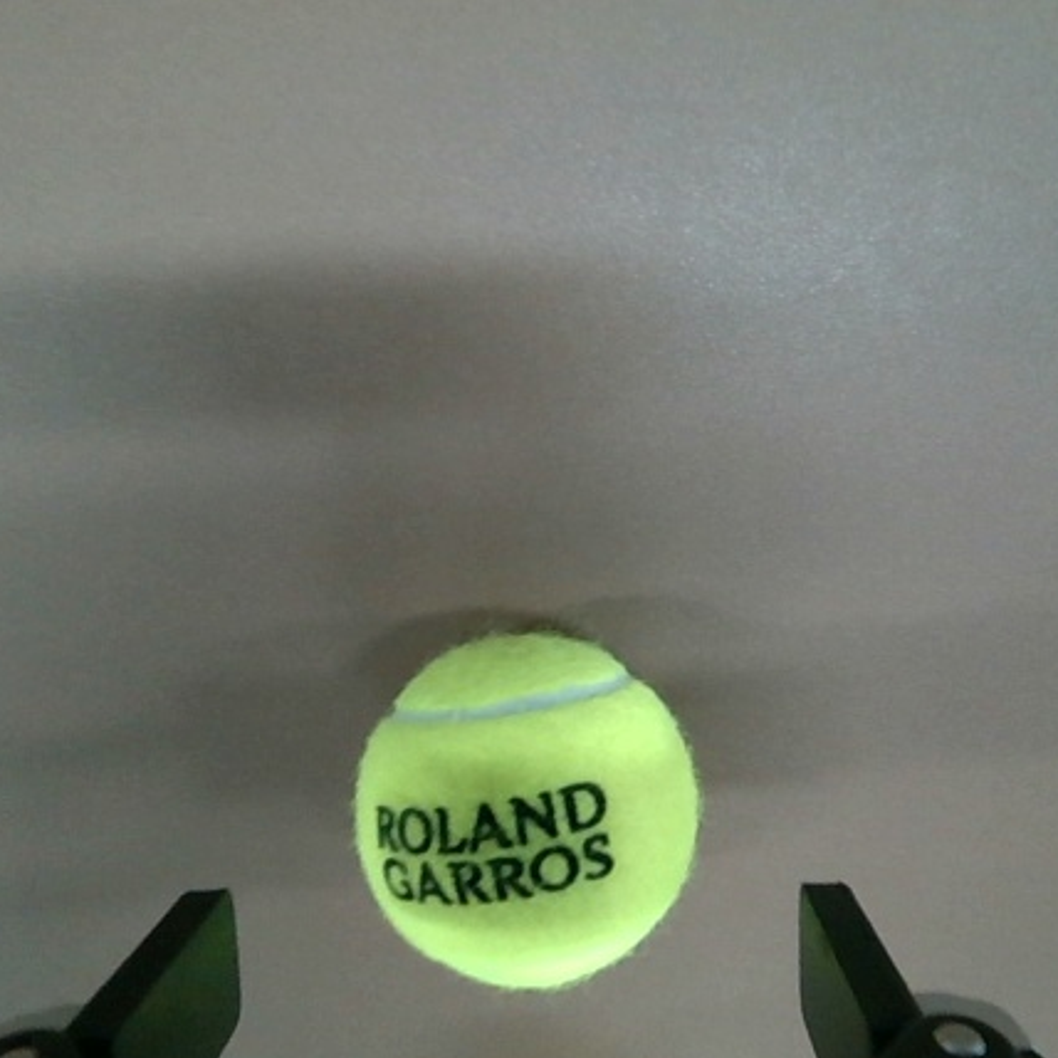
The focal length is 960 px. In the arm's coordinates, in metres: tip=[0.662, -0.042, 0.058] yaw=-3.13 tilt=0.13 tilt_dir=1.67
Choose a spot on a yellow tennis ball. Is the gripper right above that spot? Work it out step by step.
Yellow tennis ball: at (527, 804)
Going straight down, the gripper lands at: (518, 901)
Error right in the picture ≈ 0.002 m
Error up in the picture ≈ 0.016 m
Picture right, in the arm's axes = (cos(yaw), sin(yaw)) = (cos(-3.13), sin(-3.13)) = (-1.000, -0.012)
Picture up, in the arm's axes = (-sin(yaw), cos(yaw)) = (0.012, -1.000)
Move = error right · picture right + error up · picture up = 0.002 · (-1.000, -0.012) + 0.016 · (0.012, -1.000) = (-0.002, -0.016) m
New position = tip + move = (0.662, -0.042) + (-0.002, -0.016) = (0.660, -0.058) m
Length of the move = √((-0.002)² + (-0.016)²) = 0.016 m
Lined up (within 0.02 m)? 0.016 < 0.02, so yes
